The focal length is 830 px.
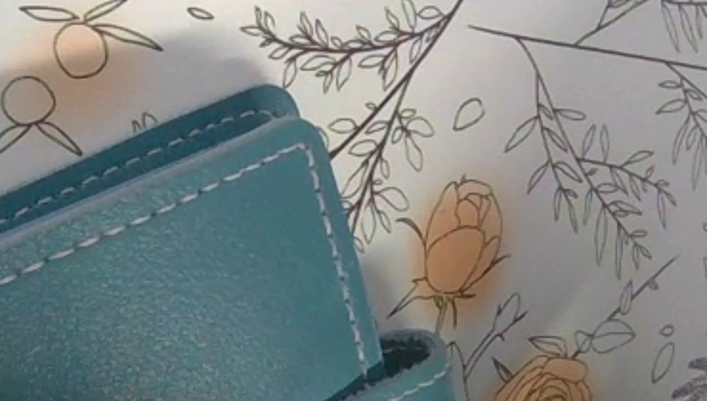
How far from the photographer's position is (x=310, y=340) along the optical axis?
9.7 centimetres

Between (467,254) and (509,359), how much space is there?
0.071 ft

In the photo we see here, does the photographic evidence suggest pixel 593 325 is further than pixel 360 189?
Yes

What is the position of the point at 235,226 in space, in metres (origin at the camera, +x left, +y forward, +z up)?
(0.013, 0.090, -0.003)

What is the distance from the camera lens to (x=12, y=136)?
0.311ft

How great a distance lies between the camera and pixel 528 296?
0.478 feet

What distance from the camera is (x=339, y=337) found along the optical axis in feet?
0.326

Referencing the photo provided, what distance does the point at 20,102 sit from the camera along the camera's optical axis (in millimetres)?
95

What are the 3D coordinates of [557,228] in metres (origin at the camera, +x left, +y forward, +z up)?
(-0.035, 0.149, -0.005)

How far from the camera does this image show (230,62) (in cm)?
11.1

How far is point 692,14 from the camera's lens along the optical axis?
16.6 centimetres

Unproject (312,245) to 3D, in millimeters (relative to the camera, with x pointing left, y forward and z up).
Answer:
(5, 96, -5)

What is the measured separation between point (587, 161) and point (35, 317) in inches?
4.14

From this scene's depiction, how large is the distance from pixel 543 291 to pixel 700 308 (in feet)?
0.152

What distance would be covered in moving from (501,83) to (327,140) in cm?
3.5

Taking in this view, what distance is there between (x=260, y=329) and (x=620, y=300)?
0.090 m

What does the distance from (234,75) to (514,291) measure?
0.207 feet

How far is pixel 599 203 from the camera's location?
6.09 inches

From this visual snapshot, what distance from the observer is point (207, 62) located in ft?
0.357
